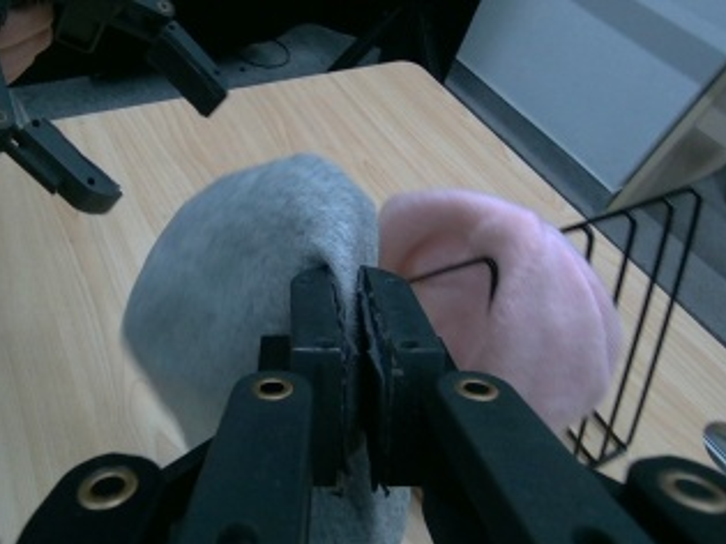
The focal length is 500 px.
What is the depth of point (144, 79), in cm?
149.9
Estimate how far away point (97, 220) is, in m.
0.435
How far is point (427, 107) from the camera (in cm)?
61.1
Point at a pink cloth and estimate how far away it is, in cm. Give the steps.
Pixel: (535, 337)
Edges: (428, 193), (593, 406)
Size in the image = √((593 − 428)² + (406 − 193)²) = 269 px
Physical size ≈ 12.7 cm
Distance from the camera = focal length × physical size / size in the image = 500 × 12.7 / 269 = 23.6 cm
